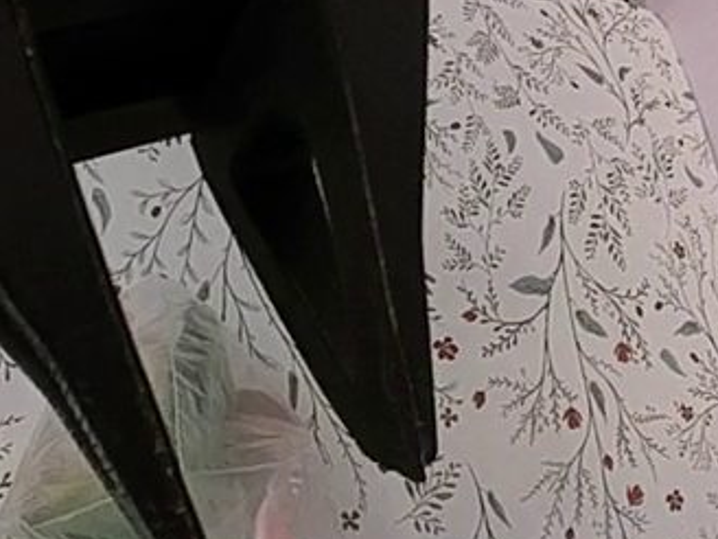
(1) Depth estimate for pixel x=211, y=143, please. Give it in cm.
Solution: 13.9 cm.
(2) Find the depth of pixel x=708, y=40. Give it in cm.
Solution: 68.2 cm.
(3) Is distance camera to pixel x=607, y=189 smaller than 100 cm?
Solution: Yep.
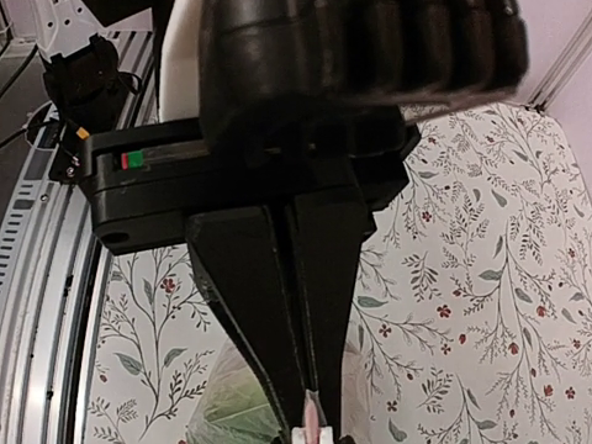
(4) Depth estimate for pixel x=31, y=206, please. Give it in cm.
Solution: 45.1 cm.
(5) Find the depth of pixel x=172, y=435. Give it in cm.
Solution: 35.6 cm.
(6) Is distance camera to pixel x=368, y=439 smaller than 20 cm?
Solution: Nope.
